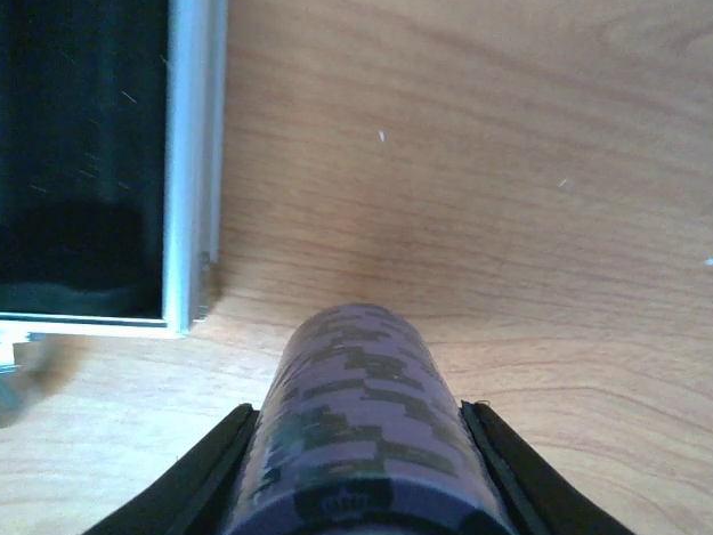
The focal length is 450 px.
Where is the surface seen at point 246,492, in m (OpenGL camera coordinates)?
(-0.015, -0.031, -0.061)

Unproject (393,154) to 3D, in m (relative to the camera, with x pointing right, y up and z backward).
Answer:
(0.011, 0.034, -0.136)

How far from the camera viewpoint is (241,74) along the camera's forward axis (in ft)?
0.430

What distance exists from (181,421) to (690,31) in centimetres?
20.0

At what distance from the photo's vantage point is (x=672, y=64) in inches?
5.32

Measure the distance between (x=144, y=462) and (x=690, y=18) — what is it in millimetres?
221

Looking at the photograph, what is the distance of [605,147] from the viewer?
138 mm

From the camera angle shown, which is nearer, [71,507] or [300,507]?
[300,507]

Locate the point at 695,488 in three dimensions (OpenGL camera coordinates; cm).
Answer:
(11.9, -7.8, -15.5)

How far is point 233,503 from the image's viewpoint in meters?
0.062

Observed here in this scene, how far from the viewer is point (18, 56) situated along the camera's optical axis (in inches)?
4.37

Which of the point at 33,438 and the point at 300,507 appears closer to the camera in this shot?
the point at 300,507

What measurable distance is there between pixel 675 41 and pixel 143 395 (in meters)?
0.199

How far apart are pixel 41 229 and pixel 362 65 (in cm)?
9.8

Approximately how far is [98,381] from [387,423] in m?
0.115

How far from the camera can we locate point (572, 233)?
141 mm

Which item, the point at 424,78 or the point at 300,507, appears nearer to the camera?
the point at 300,507

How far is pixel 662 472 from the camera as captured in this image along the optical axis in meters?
0.154

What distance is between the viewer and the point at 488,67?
0.133 metres

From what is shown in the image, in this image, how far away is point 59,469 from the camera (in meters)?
0.145

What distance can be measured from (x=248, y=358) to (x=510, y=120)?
0.362 feet
